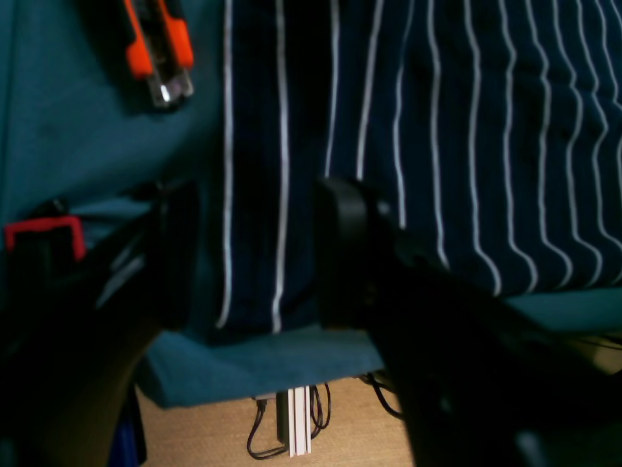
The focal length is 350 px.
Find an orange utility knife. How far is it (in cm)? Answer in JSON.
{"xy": [159, 47], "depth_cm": 16.3}
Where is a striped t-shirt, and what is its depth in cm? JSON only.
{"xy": [487, 104], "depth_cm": 22.2}
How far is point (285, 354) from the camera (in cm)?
18.5
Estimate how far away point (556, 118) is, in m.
0.237
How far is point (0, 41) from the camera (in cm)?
14.6
